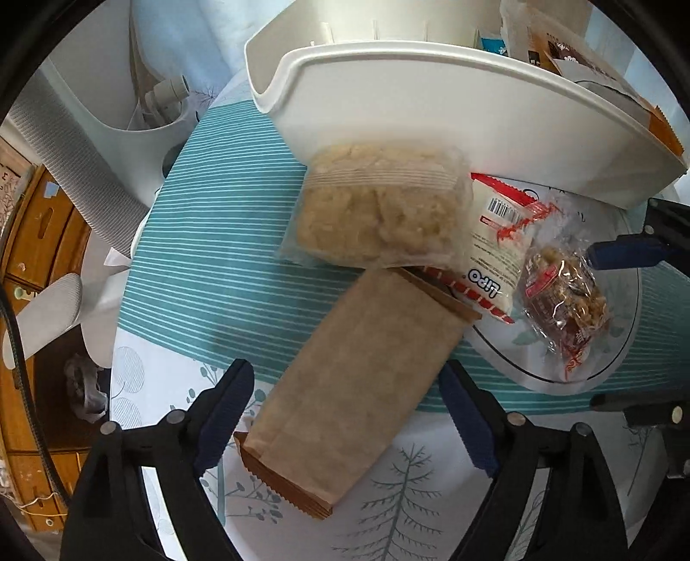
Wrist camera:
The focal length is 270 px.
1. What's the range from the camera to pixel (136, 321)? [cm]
13.3
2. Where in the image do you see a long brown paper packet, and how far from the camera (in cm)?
(362, 380), 9.6 cm
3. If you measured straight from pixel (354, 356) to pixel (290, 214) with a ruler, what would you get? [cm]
8.1
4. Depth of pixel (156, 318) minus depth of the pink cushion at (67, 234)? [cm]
Pink cushion not found
